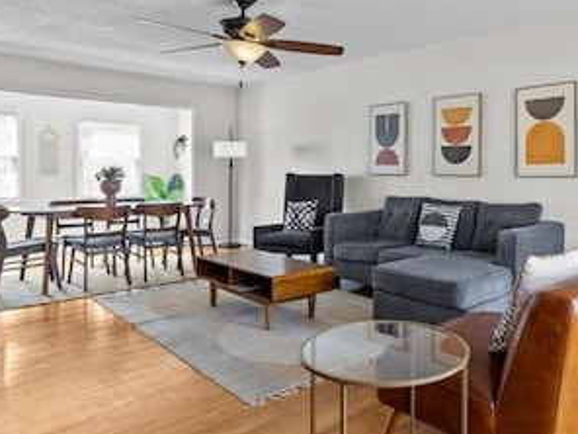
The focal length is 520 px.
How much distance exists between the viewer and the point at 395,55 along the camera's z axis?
5437 mm

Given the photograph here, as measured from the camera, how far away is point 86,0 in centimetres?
424

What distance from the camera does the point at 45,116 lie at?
886 cm

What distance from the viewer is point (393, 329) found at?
2.16 metres

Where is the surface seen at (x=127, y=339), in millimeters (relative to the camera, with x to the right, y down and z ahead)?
(-1004, 788, 3809)

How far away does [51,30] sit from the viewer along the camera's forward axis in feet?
17.0

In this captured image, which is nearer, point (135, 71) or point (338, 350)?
point (338, 350)

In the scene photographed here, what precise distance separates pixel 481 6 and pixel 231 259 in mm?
2832

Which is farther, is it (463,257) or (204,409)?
(463,257)

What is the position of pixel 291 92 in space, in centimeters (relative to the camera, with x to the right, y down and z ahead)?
(9, -169, 702)

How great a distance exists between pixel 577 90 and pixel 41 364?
13.7 feet

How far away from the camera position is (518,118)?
427 centimetres

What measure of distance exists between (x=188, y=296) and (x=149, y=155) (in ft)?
17.5

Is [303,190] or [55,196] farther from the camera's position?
[55,196]

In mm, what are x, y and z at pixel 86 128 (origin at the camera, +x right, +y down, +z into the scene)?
(-3121, -1481, 9144)

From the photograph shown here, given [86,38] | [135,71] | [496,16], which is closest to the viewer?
[496,16]

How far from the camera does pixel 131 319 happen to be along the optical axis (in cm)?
422

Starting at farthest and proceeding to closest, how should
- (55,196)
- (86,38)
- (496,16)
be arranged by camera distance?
1. (55,196)
2. (86,38)
3. (496,16)

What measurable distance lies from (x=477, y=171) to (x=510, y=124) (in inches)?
22.0

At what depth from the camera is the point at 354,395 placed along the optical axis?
2716mm

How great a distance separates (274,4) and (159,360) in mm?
2621

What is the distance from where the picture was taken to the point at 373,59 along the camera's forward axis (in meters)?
5.70

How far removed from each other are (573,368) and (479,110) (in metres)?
3.53
